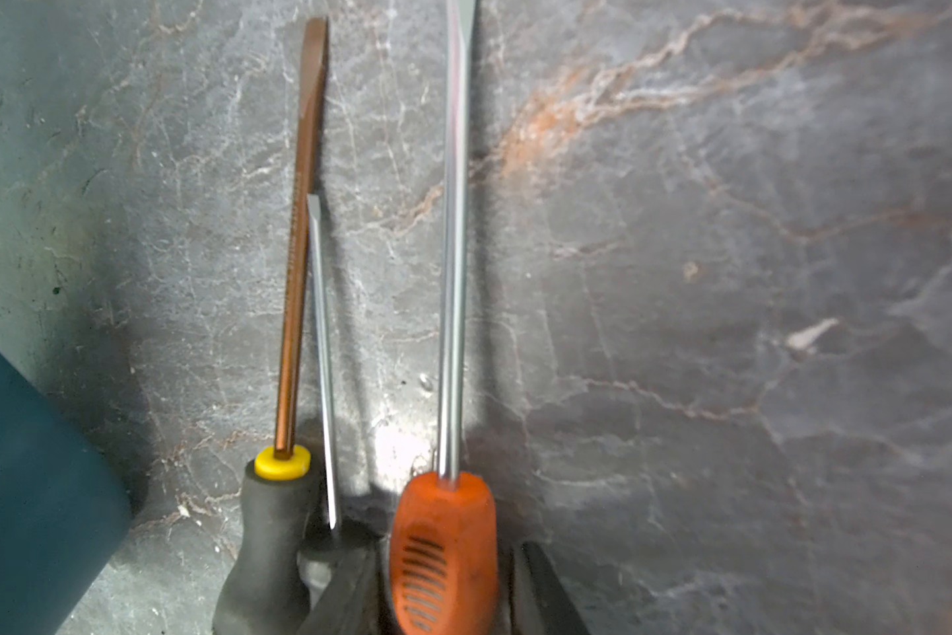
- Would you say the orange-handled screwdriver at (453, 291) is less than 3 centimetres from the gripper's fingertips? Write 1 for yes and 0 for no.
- 0
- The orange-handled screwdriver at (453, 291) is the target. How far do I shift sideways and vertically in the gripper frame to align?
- 0.2 centimetres left, then 5.4 centimetres up
